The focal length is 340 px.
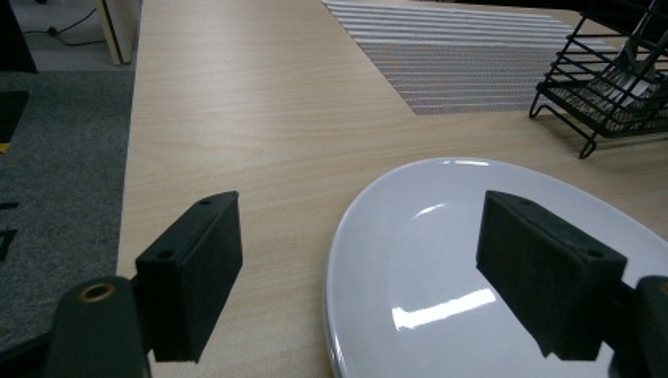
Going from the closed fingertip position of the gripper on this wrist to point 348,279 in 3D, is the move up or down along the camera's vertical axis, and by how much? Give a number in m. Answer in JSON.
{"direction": "down", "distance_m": 0.035}

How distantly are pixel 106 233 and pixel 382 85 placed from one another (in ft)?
2.959

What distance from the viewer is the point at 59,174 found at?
3.387 feet

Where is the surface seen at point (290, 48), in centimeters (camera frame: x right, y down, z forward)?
(-4.3, -14.9, 35.8)

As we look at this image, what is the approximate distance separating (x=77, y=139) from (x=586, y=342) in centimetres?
142.9

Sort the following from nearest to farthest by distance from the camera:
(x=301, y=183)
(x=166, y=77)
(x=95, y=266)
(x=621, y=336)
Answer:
(x=621, y=336)
(x=301, y=183)
(x=166, y=77)
(x=95, y=266)

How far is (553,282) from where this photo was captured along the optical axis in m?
0.072

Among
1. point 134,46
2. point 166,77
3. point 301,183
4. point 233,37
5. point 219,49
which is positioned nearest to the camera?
point 301,183

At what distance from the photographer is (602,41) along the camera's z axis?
551 millimetres

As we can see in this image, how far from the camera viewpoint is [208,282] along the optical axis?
3.04 inches

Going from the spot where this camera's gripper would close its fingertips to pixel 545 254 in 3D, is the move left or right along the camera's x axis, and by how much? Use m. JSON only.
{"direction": "right", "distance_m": 0.036}

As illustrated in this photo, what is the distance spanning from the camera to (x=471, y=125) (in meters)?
0.300

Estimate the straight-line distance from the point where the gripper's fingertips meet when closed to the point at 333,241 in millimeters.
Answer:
54

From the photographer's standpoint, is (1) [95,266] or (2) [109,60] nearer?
(1) [95,266]

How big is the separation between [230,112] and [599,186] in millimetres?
291

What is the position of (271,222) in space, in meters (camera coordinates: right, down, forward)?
(-0.033, 0.019, 0.191)

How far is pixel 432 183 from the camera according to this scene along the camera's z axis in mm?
211

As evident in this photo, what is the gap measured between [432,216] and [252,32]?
29.5 centimetres

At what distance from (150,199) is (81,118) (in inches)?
52.81

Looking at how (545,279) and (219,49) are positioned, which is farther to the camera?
(219,49)

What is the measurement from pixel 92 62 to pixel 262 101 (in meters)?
1.661

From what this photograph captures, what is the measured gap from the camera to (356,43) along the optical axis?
1.294 ft

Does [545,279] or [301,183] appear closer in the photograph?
[545,279]

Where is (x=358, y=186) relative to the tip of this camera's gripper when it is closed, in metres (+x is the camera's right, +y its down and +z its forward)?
(0.007, -0.008, 0.110)

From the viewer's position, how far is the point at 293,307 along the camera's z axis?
0.158m

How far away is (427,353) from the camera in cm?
15.0

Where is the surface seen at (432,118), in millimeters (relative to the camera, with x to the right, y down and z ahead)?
(88, -61, 297)
